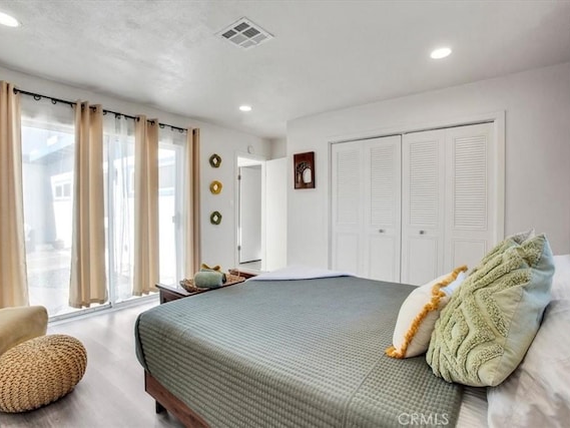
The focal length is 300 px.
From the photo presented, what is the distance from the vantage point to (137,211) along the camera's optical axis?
3563 millimetres

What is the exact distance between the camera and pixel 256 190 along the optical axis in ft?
21.9

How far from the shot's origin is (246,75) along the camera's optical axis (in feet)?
9.44

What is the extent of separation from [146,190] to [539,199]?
4.08m

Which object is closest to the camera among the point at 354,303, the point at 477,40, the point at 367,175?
the point at 354,303

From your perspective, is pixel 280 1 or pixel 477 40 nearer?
pixel 280 1

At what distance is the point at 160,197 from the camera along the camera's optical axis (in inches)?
155

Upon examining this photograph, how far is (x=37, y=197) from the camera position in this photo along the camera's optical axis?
291 cm

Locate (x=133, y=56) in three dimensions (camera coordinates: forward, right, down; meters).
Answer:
(2.48, -1.26, -1.31)

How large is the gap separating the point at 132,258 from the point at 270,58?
8.85 ft

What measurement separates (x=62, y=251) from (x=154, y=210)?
1026 mm

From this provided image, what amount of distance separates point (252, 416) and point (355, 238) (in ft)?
9.81

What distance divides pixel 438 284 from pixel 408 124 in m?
2.62

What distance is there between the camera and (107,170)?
3.42 metres

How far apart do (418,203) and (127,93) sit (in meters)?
3.46

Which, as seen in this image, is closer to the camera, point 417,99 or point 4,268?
point 4,268

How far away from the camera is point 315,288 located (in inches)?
84.8

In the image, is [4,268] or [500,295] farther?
[4,268]

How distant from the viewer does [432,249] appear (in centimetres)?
333

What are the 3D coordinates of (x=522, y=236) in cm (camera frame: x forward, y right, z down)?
(126, 98, 9)

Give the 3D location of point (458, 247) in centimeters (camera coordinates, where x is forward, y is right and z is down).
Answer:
(318, 181, 35)

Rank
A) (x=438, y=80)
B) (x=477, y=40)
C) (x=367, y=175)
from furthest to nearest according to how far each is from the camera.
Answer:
(x=367, y=175), (x=438, y=80), (x=477, y=40)

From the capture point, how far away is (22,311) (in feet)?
7.38
